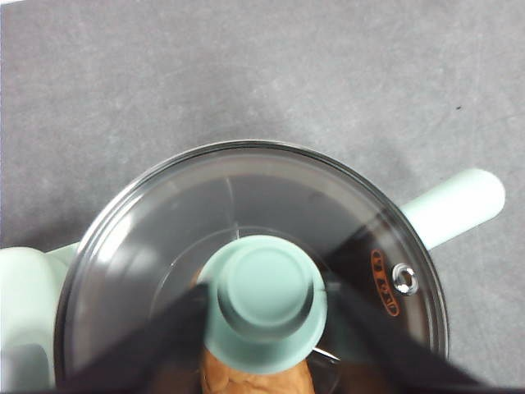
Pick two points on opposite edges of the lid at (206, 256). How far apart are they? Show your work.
Actual size ≈ 15.0 cm
Edge pixels: (72, 265), (420, 242)
Apparent size = √((420 − 72)² + (265 − 242)²) = 349 px
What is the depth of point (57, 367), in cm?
14.0
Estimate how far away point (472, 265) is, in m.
0.323
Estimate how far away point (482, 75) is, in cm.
41.0
